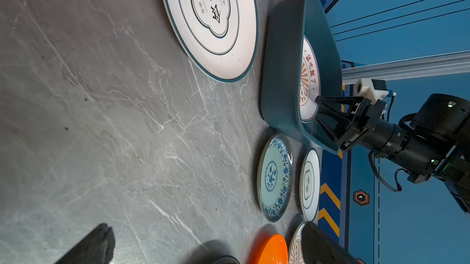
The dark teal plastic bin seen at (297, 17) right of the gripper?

yes

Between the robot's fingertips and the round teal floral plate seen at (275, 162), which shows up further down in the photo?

The robot's fingertips are further down in the photo.

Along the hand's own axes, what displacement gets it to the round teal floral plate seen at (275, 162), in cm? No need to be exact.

The hand-frame displacement from the fingertips to the round teal floral plate seen at (275, 162) is 14 cm right, 16 cm down and 25 cm forward.

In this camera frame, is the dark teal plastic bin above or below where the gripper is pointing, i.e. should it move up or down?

Shift up, then it points at the dark teal plastic bin.

